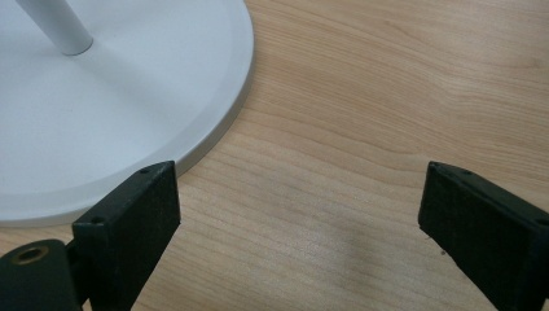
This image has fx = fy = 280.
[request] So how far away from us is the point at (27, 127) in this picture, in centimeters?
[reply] 14.0 cm
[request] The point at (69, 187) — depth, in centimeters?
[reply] 12.6 cm
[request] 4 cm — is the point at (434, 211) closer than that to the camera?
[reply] no
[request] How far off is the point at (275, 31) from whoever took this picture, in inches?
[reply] 7.3 in
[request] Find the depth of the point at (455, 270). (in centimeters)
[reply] 11.9 cm
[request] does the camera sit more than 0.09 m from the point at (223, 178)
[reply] yes
